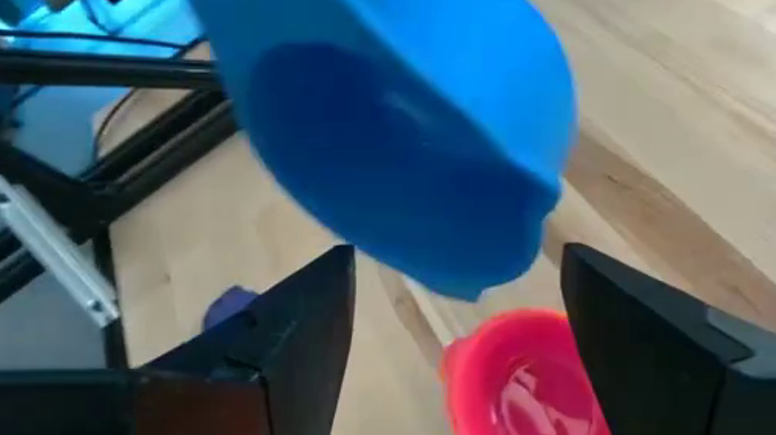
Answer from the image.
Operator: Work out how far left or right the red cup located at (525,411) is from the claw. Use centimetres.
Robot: My estimate is 4.7 centimetres right.
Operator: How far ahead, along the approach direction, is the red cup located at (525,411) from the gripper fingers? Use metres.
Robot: The red cup located at (525,411) is 0.110 metres ahead.
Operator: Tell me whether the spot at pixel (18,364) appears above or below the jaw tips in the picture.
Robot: The spot at pixel (18,364) appears below the jaw tips in the picture.
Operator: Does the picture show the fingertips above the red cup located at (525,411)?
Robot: Yes.
